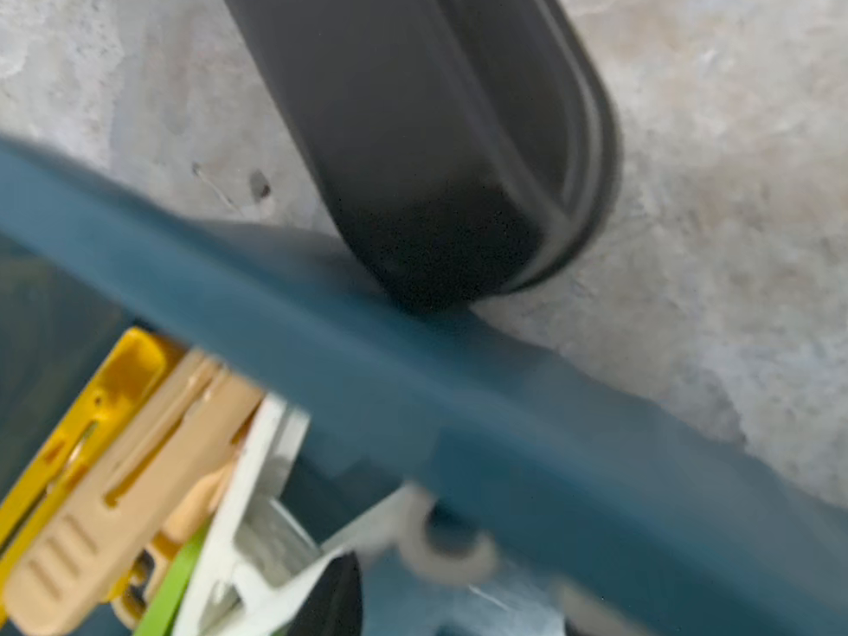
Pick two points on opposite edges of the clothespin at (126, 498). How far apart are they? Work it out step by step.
Actual span ≈ 1.4 cm
Edge pixels: (92, 469), (159, 526)
Span in the image = √((159 - 92)² + (526 - 469)²) = 88 px
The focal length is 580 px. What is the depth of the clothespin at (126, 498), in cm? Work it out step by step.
Depth = focal length × actual span / span in the image = 580 × 1.4 / 88 = 9.2 cm
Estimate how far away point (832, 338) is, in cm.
8.8
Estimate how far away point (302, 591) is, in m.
0.100
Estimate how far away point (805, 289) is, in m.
0.088
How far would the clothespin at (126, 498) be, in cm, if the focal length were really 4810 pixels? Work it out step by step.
Depth = focal length × actual span / span in the image = 4810 × 1.4 / 88 = 76.5 cm
